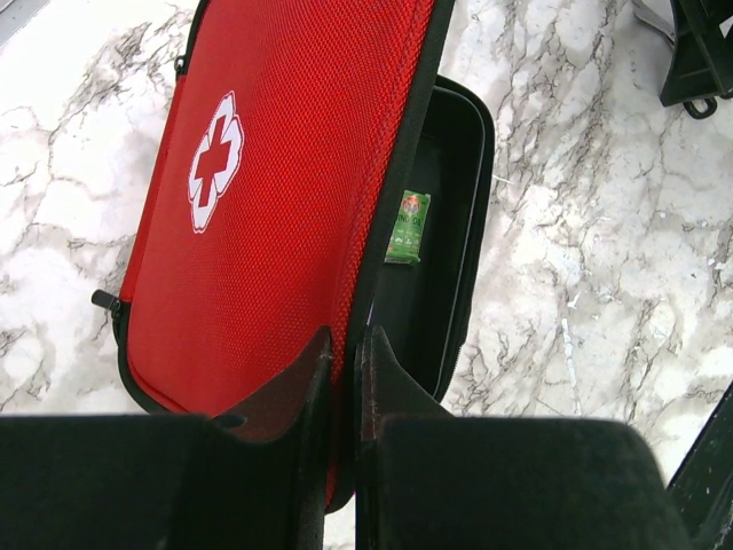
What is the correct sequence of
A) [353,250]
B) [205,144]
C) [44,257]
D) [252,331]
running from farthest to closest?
[44,257]
[205,144]
[252,331]
[353,250]

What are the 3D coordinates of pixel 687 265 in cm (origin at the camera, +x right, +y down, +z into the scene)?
(31.2, -1.6, 43.6)

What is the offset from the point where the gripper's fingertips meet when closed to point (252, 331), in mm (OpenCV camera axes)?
(-37, 0, 18)

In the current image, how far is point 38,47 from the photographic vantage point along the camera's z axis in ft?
1.24

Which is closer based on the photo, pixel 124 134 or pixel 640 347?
pixel 124 134

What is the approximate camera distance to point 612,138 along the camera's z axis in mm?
438

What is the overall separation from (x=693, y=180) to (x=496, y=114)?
213mm

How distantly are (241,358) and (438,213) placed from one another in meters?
0.25

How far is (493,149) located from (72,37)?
367mm

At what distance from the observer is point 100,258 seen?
1.206 ft

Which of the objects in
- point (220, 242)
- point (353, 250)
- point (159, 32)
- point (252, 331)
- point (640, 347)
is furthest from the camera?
point (640, 347)

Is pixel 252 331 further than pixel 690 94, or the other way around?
pixel 690 94

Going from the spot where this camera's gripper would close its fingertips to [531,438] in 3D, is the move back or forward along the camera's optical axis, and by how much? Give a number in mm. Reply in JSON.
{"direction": "back", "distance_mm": 116}

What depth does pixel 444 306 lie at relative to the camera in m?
0.33

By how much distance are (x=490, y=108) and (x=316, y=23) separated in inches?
11.78

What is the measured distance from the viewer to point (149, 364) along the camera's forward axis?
24.8 centimetres

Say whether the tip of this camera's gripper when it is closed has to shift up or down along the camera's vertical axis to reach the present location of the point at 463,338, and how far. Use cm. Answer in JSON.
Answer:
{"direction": "down", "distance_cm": 2.2}

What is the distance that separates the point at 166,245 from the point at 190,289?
0.193 ft

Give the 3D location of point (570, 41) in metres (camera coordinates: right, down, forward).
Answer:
(0.199, -0.237, 0.441)

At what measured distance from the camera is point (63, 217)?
0.37 m

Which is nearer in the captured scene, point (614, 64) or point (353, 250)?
point (353, 250)

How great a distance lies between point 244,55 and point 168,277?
118 mm

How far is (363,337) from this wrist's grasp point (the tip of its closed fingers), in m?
0.02

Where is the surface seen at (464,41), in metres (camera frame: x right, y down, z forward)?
(0.090, -0.229, 0.426)

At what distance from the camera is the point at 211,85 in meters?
0.24

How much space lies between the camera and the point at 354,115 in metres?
0.15

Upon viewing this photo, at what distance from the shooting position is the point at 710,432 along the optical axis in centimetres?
42.5
